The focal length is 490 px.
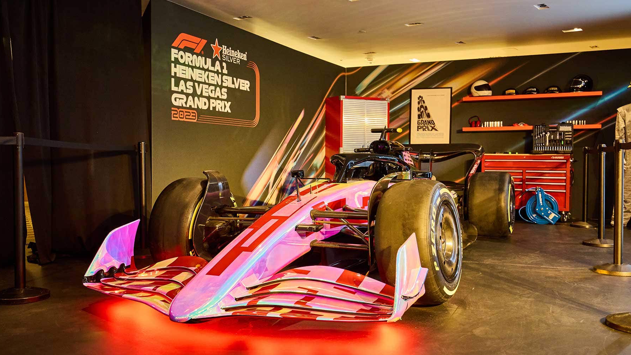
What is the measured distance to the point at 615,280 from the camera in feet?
12.0

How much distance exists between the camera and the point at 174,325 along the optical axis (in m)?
2.63

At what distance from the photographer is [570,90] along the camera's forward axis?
8406mm

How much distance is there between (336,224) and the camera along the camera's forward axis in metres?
3.03

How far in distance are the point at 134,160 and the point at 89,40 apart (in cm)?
131

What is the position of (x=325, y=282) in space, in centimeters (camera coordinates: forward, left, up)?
(242, -5, -52)

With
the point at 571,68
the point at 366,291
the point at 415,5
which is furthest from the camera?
the point at 571,68

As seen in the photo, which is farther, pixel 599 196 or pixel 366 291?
pixel 599 196

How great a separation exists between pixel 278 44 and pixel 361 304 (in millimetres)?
6566

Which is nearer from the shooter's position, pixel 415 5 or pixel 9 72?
pixel 9 72

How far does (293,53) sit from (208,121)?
8.95 feet

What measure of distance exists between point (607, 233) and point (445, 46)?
13.5 ft

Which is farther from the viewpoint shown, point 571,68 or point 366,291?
point 571,68

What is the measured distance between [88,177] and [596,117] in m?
7.93

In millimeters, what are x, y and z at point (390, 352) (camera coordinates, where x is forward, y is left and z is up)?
(2248, -343, -804)

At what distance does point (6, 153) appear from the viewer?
14.0ft

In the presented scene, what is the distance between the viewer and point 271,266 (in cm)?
273

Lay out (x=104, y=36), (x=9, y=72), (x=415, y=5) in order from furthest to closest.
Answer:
1. (x=415, y=5)
2. (x=104, y=36)
3. (x=9, y=72)

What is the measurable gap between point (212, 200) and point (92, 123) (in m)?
2.22

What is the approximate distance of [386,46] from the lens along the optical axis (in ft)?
28.8

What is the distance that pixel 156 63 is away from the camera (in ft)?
18.4

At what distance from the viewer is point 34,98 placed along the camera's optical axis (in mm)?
4424

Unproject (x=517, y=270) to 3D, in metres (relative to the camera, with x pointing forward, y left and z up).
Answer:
(4.01, -1.65, -0.76)
